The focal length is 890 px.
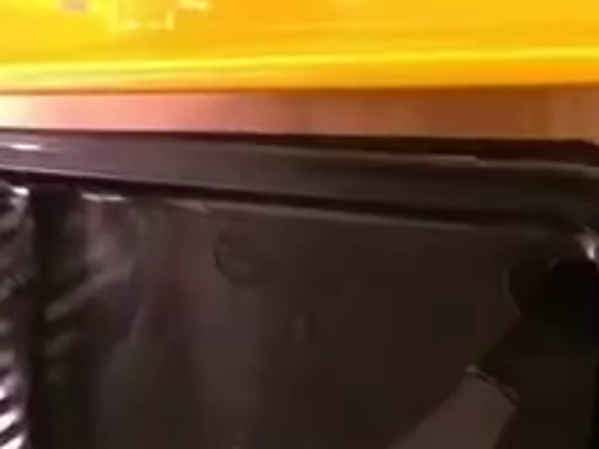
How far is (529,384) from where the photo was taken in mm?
70

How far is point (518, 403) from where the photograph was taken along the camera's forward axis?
0.221 ft

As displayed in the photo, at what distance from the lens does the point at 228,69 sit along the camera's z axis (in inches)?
5.84

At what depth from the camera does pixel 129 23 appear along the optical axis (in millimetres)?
238

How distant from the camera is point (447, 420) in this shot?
67 millimetres

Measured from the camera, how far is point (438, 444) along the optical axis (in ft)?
0.21

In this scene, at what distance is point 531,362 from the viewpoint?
0.07 m
